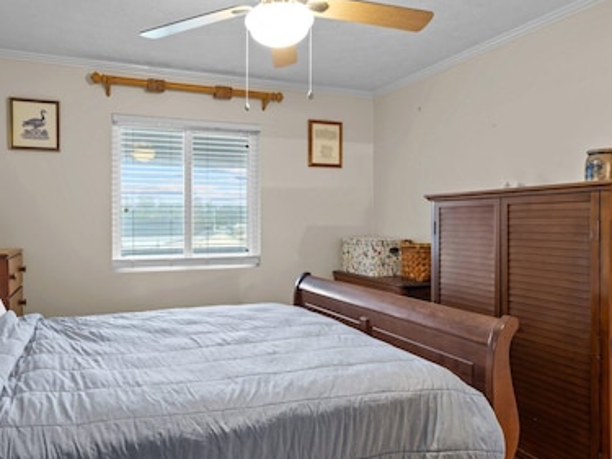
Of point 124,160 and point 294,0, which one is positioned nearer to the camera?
point 294,0

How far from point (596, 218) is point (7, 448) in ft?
7.44

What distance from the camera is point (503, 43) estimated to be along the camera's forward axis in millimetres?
3358

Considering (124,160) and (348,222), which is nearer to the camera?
(124,160)

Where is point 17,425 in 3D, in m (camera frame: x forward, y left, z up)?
(1.26, 0.77, -0.52)

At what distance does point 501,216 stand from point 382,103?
222 centimetres

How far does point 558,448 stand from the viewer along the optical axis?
2.41m

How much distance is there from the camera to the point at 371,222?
4717 mm

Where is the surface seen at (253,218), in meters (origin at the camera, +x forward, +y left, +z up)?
(4.26, 0.46, 0.10)

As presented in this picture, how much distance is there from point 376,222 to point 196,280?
5.75 ft

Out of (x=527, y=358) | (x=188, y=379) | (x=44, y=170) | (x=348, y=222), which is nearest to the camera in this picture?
(x=188, y=379)

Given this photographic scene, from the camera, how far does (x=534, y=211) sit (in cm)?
250

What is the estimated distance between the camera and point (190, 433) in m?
1.39

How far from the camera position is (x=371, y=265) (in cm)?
407

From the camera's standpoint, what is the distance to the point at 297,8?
1.86 m

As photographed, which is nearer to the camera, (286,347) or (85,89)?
(286,347)

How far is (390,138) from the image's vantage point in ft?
14.7

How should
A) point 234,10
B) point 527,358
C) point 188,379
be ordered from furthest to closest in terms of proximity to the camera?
point 527,358 > point 234,10 > point 188,379

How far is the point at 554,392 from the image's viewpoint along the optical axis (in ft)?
8.00

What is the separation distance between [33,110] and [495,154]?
322 centimetres

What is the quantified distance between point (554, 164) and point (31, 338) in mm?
2944

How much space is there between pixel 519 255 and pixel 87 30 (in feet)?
9.17

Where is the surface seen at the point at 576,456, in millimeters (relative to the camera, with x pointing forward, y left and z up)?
(2324, -1153, -975)
